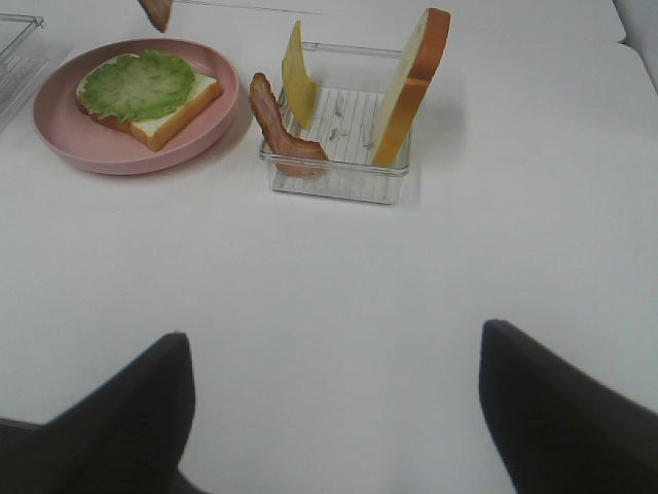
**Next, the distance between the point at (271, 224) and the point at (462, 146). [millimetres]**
They're about 217 mm apart.

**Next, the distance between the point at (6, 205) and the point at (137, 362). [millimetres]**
They're about 451 mm apart.

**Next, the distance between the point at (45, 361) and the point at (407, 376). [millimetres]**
They're about 261 mm apart.

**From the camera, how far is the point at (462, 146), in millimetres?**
Depth: 531 mm.

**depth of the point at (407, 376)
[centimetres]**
Close to 36.9 cm.

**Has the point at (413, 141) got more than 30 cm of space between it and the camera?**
yes

